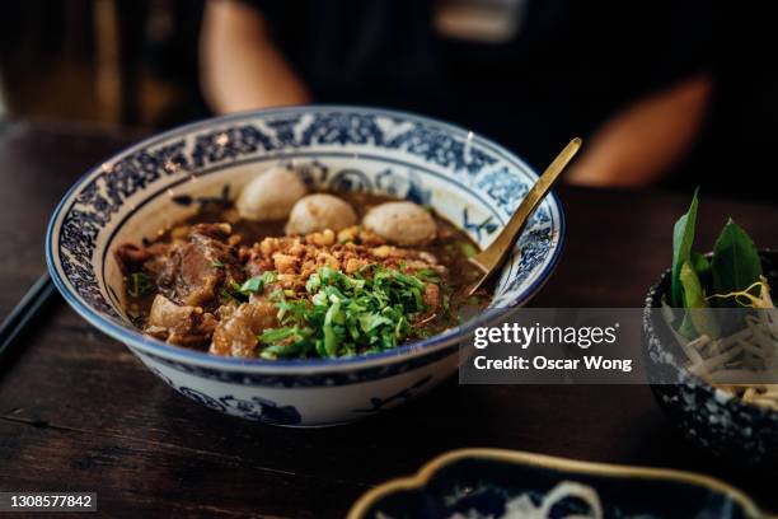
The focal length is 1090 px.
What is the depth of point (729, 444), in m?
0.36
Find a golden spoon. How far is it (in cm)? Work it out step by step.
Location: (521, 216)
Edges: (468, 293), (577, 138)
Size in pixels = √((577 − 468)² + (293 − 138)²) = 189 px
Actual size ≈ 7.5 cm
Depth = focal length × actual size ÷ size in pixels = 1090 × 7.5 ÷ 189 = 43.3 cm
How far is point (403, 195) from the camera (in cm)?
50.0
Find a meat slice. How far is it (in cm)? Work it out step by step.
Location: (200, 265)
Edges: (176, 298), (228, 224)
Size in pixels = √((228 − 176)² + (298 − 224)²) = 90 px
Actual size ≈ 3.6 cm
Depth = focal length × actual size ÷ size in pixels = 1090 × 3.6 ÷ 90 = 43.6 cm
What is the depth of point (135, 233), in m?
0.45
